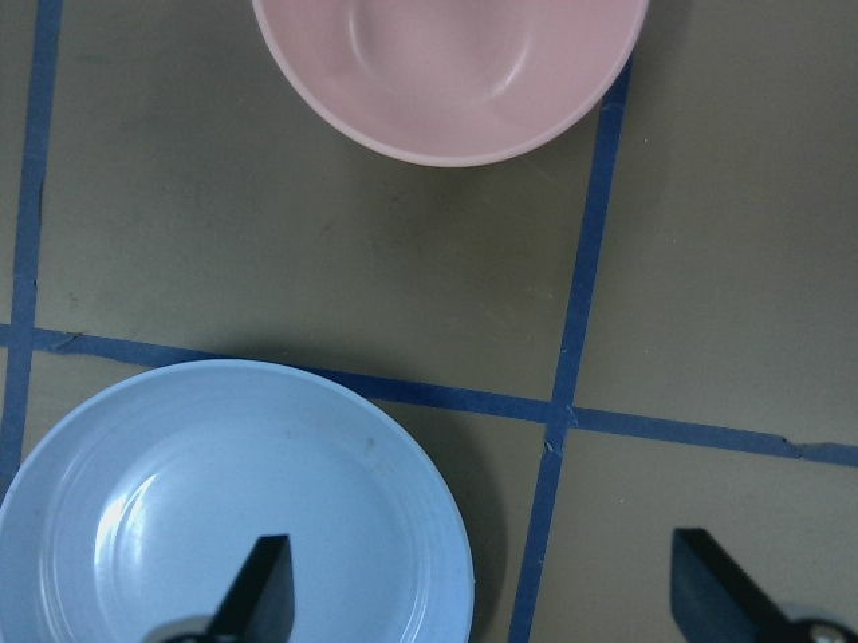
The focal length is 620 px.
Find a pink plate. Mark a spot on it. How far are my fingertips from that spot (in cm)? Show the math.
Where the fingertips would meet: pixel (477, 545), depth: about 16.0 cm
Pink plate: pixel (451, 83), depth: about 25.3 cm
Ahead = object depth - fingertip depth = 25.3 - 16.0 = 9.3 cm
Right of the fingertips: about -0.4 cm
Down from the fingertips: about -15.4 cm
Straight-line distance = sqrt(ahead^2 + right^2 + down^2) = sqrt(9.3^2 + (-0.4)^2 + (-15.4)^2) = 18.0 cm
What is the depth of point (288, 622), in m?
0.142
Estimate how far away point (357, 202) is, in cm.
26.6
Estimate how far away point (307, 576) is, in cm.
27.9
